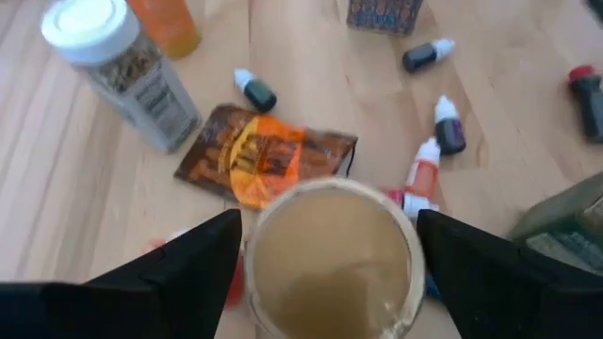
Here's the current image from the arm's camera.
Looking at the image, the crumpled orange-and-brown packet is positioned relative to the round tan-lidded jar in this vertical direction: up.
depth from camera, the round tan-lidded jar vs the crumpled orange-and-brown packet: closer
The correct sideways move for the gripper to avoid the crumpled orange-and-brown packet is to the right.
